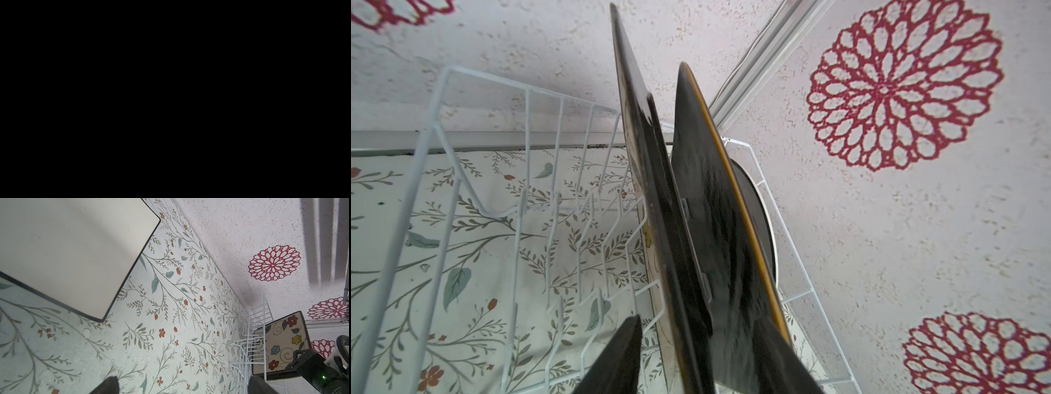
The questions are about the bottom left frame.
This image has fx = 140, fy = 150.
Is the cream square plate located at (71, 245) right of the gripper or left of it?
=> left
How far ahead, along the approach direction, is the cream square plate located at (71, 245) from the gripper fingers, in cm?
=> 12.4
